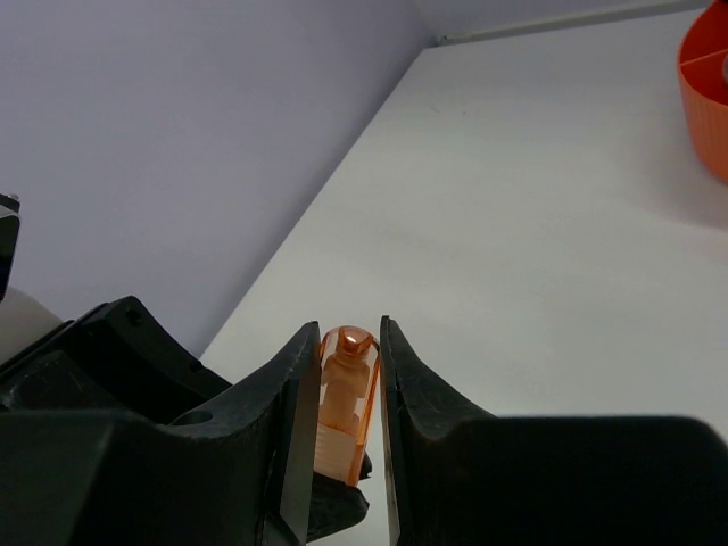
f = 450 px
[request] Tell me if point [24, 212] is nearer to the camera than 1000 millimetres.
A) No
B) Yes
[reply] B)
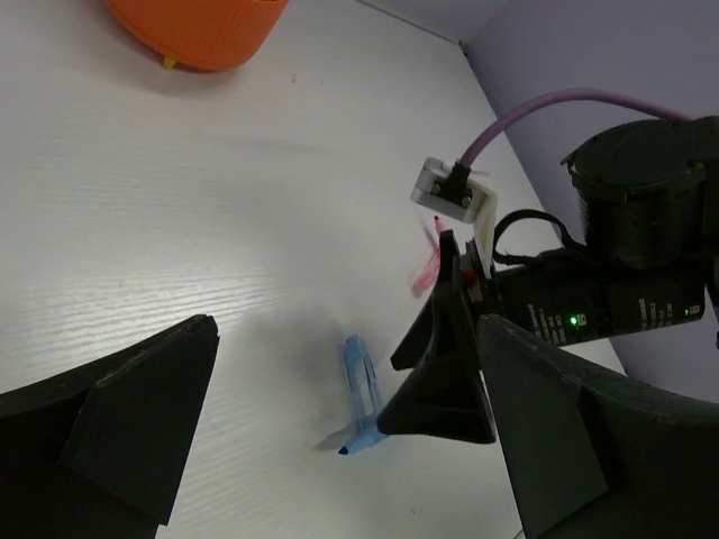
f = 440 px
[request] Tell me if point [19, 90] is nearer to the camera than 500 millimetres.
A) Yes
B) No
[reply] A)
